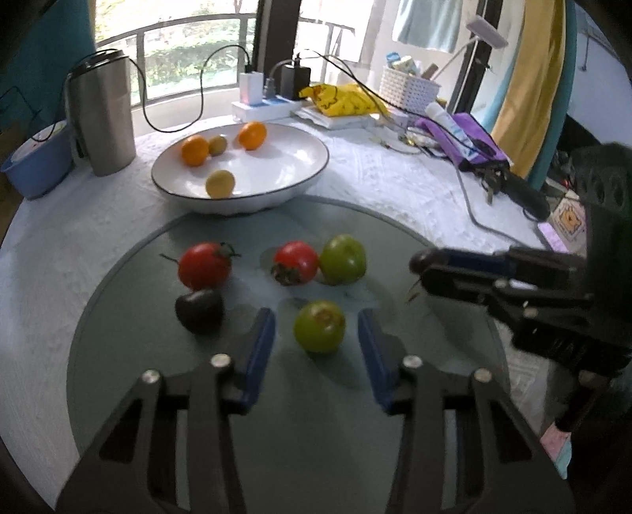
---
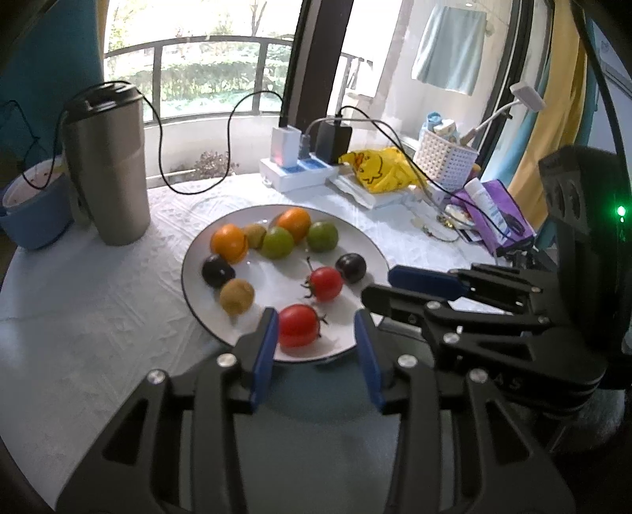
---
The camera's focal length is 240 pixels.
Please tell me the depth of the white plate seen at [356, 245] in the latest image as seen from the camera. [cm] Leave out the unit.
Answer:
24.4
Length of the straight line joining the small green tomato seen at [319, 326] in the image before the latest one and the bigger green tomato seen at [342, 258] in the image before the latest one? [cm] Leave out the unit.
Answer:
4.5
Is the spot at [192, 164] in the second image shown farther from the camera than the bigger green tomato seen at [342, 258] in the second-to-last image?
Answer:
Yep
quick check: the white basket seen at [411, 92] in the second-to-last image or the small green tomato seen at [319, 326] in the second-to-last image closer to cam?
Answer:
small green tomato
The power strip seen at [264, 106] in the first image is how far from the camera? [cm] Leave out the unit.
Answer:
33.8
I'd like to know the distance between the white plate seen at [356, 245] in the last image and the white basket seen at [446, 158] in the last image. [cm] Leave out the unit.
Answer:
28.7
